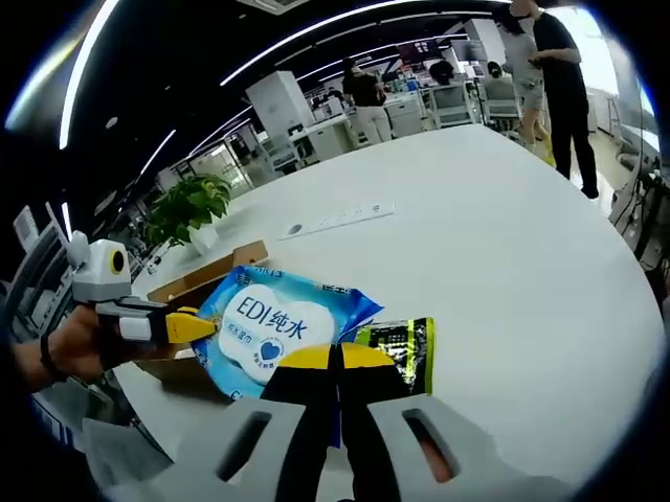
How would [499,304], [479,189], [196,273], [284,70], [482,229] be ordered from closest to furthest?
[499,304] → [482,229] → [479,189] → [196,273] → [284,70]

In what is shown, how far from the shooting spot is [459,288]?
0.828ft

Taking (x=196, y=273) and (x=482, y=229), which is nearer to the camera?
(x=482, y=229)

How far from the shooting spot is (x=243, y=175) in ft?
16.929

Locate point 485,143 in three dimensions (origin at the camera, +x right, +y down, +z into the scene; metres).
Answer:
(0.481, -0.333, 0.535)

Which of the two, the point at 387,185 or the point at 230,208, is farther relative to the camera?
the point at 230,208

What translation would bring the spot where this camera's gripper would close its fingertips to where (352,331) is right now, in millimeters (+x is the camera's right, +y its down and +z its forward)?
(-1, -2, 4)

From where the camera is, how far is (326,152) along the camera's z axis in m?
3.000

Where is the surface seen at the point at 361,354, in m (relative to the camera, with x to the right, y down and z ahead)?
(0.012, 0.051, 0.096)

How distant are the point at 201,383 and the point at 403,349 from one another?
0.343 m

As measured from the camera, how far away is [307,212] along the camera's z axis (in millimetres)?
611

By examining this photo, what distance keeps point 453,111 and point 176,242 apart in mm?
2636

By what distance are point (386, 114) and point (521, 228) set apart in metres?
2.631

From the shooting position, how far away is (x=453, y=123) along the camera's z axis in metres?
1.914

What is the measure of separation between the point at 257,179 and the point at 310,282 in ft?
17.247

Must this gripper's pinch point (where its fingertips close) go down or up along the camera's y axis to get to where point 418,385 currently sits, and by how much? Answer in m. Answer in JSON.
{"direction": "down", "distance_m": 0.085}

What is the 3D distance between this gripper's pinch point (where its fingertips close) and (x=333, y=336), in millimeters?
15

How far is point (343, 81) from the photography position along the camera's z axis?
2.054 metres

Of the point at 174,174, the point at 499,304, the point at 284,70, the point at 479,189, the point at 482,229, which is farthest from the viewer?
the point at 174,174

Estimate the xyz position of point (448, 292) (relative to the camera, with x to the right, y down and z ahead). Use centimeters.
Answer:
(14.6, 5.9, 25.6)

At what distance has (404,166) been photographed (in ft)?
1.968

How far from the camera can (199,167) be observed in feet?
17.028

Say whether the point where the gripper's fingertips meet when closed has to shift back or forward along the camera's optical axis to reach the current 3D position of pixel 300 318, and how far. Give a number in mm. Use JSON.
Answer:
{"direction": "forward", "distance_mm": 21}

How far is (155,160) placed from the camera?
4281 millimetres

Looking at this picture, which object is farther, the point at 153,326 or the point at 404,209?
the point at 404,209

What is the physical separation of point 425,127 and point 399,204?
8.606 ft
